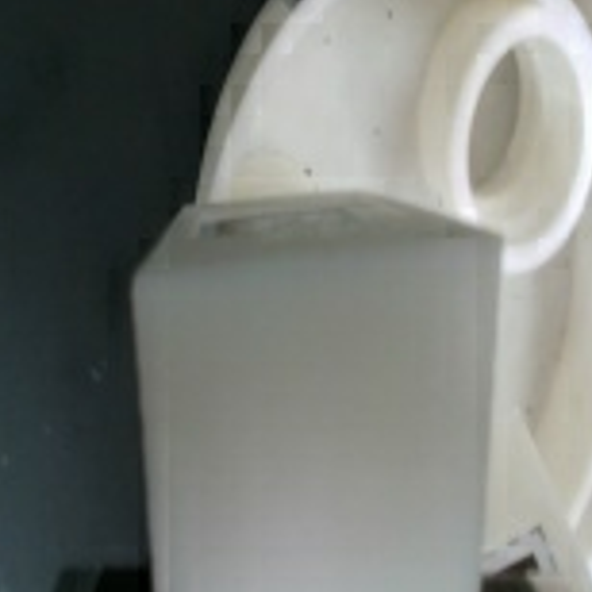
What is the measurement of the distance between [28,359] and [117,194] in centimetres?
3.4

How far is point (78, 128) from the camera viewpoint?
144mm

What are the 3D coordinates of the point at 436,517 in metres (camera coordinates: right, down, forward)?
(0.018, 0.016, 0.079)

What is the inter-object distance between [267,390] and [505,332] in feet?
0.354

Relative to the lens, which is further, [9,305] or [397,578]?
[9,305]

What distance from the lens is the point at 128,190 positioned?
0.149 meters

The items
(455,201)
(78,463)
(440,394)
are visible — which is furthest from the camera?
(78,463)

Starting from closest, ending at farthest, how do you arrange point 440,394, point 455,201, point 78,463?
point 440,394, point 455,201, point 78,463

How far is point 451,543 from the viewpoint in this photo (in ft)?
0.261

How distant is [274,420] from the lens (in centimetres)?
7.6

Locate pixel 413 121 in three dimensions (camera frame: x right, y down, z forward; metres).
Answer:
(0.029, -0.024, 0.150)

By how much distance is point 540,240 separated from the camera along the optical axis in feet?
0.454

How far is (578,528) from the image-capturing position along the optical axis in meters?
0.164

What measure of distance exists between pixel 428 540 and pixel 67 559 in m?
0.121

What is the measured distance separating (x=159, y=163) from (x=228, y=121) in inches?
1.15

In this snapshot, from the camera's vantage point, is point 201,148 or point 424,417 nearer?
point 424,417

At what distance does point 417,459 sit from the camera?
77mm

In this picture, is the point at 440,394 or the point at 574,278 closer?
the point at 440,394

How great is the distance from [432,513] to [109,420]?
0.106 metres

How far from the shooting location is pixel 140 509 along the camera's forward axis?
16.7cm

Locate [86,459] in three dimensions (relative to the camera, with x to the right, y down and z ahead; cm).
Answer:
(-5.7, 2.5, 16.2)

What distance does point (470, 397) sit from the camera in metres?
0.077
